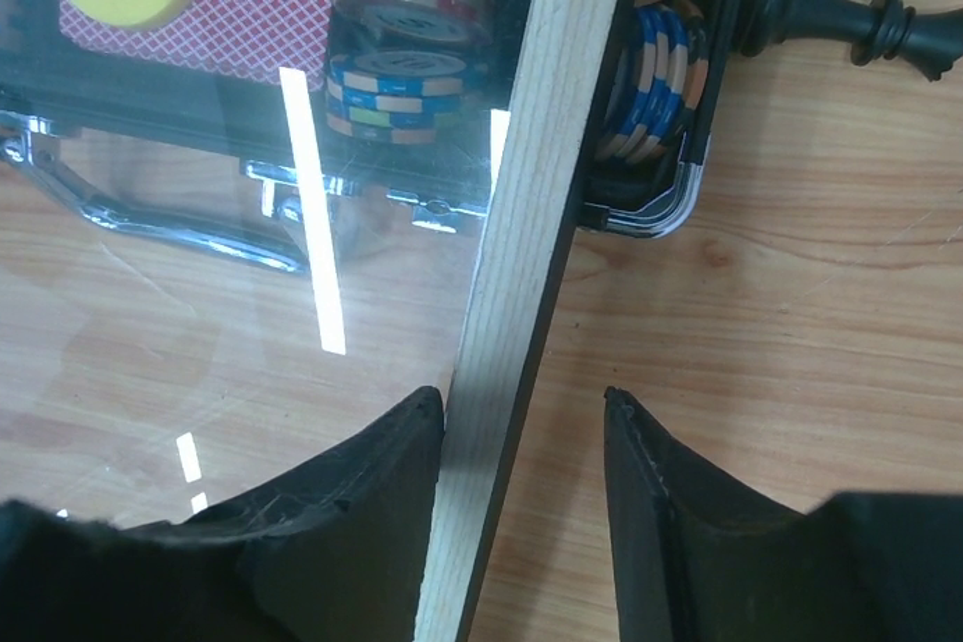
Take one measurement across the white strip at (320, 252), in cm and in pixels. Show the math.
Actual span: about 8.9 cm
Edge pixels: (292, 68), (336, 353)
Span in pixels = sqrt((336 - 292)^2 + (353 - 68)^2) = 288 px
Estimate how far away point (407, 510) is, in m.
0.113
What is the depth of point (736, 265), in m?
0.171
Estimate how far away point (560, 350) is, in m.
0.185
